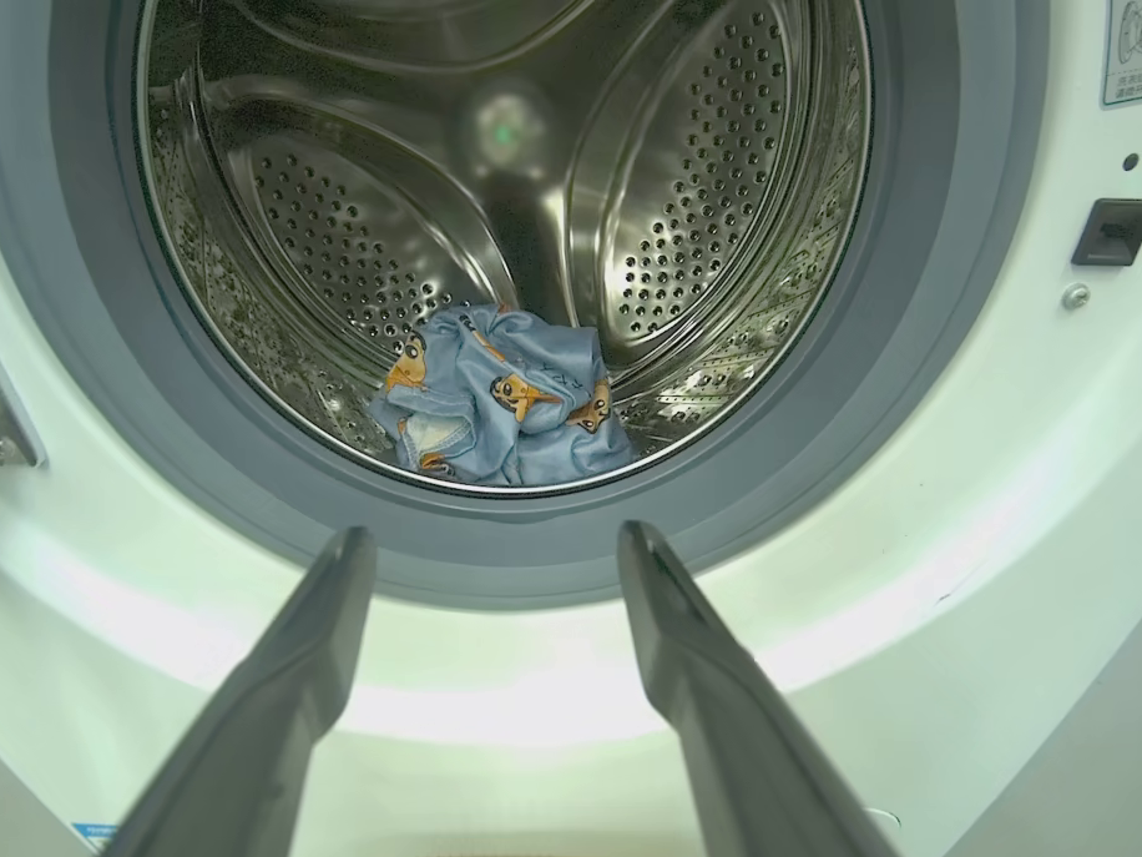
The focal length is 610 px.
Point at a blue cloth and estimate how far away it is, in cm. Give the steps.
Pixel: (490, 407)
Edge pixels: (379, 395), (609, 395)
Span in pixels = 609 − 379 = 230 px
Actual span ≈ 14.4 cm
Distance from the camera = focal length × actual span / span in pixels = 610 × 14.4 / 230 = 38.2 cm
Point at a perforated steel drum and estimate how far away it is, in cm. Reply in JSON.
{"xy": [579, 160], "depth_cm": 50.9}
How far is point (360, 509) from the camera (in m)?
0.286
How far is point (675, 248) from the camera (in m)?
0.557
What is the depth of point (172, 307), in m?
0.257
